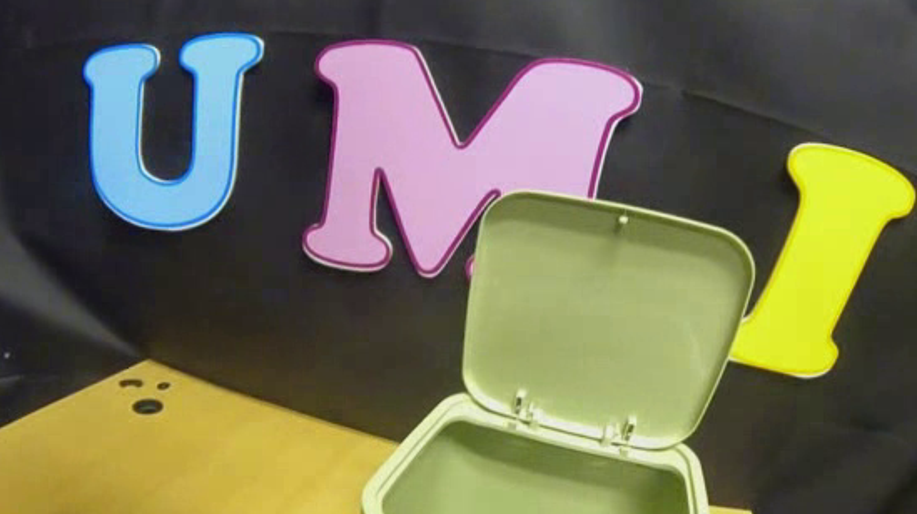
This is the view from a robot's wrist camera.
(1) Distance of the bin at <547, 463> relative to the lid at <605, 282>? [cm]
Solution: Estimated: 18.5 centimeters.
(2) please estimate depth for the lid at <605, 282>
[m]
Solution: Approximately 0.361 meters.
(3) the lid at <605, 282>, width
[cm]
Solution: 19.4 centimeters
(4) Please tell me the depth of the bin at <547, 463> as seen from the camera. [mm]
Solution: I'd say 435 millimeters.
